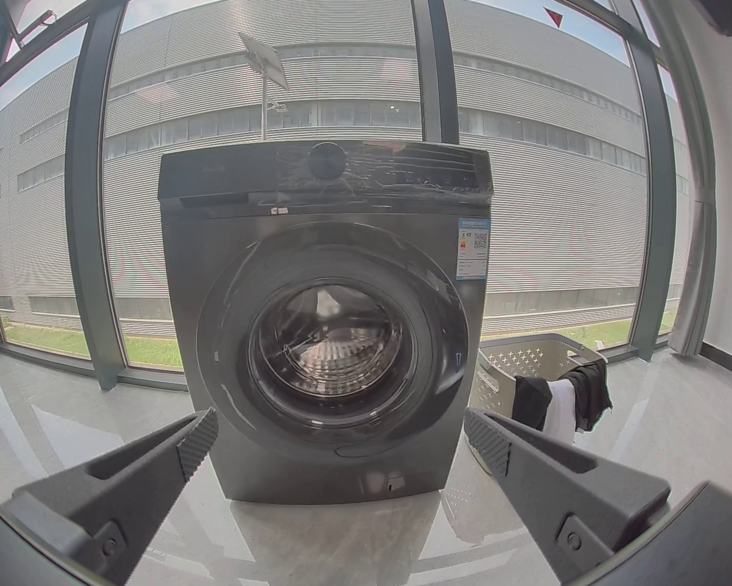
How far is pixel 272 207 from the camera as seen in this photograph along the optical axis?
15.23 inches

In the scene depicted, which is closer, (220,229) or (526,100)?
(220,229)

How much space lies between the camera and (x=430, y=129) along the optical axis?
84.1 centimetres

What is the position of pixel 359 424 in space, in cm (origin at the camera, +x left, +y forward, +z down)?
(0.9, 52.1, 27.2)

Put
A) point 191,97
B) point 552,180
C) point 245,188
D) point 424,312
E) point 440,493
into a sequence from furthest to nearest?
point 552,180
point 191,97
point 440,493
point 424,312
point 245,188

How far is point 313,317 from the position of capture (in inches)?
19.13

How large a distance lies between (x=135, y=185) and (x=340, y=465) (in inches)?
50.34

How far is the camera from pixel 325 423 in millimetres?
509

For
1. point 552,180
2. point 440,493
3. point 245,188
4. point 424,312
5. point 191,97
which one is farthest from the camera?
point 552,180

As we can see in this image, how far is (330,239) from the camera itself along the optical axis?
41.8cm

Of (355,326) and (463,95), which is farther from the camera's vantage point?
(463,95)

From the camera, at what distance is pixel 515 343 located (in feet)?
2.708

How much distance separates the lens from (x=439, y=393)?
53.0cm

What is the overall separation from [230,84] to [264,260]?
2.989 feet

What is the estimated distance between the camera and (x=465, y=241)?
0.456 meters

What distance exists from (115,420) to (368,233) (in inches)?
46.78

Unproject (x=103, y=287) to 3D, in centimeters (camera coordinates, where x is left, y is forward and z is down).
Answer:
(118.2, 86.1, -1.2)

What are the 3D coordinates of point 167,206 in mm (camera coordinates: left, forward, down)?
(328, 357, -144)

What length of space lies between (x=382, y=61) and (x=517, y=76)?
58.5 cm

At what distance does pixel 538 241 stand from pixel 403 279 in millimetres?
911

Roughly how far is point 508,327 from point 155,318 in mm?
1576

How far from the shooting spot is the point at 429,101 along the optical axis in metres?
0.809

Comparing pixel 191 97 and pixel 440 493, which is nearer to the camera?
pixel 440 493
